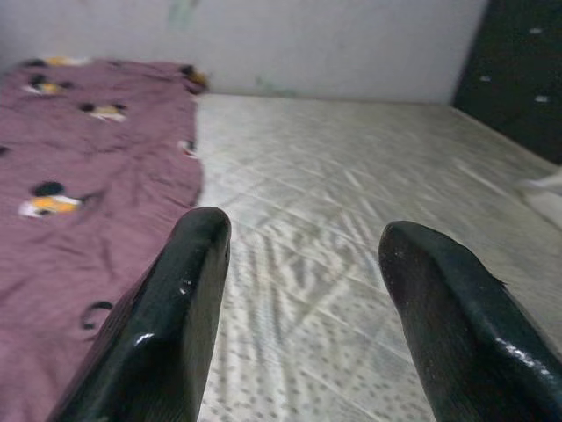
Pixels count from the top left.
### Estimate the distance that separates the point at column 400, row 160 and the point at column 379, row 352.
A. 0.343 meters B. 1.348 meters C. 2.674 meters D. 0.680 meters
D

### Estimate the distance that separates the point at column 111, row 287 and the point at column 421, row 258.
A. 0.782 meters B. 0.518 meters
B

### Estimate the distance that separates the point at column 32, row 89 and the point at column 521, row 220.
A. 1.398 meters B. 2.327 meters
A

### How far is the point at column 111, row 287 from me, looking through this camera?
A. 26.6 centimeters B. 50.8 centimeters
B

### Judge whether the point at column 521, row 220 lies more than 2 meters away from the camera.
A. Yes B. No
B

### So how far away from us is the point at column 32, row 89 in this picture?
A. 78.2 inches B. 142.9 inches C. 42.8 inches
C

